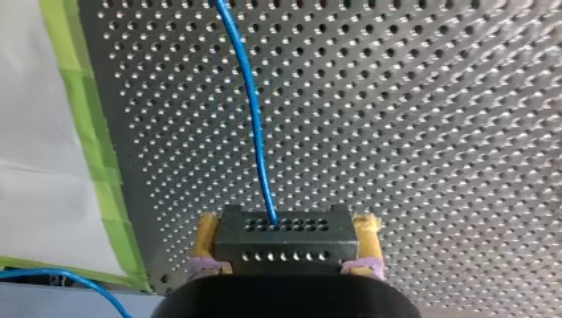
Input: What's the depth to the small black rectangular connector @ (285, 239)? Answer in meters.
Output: Roughly 0.114 m.
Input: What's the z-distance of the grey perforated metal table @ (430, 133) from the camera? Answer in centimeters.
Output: 38.5 cm or so.
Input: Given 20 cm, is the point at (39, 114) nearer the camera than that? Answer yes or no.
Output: no
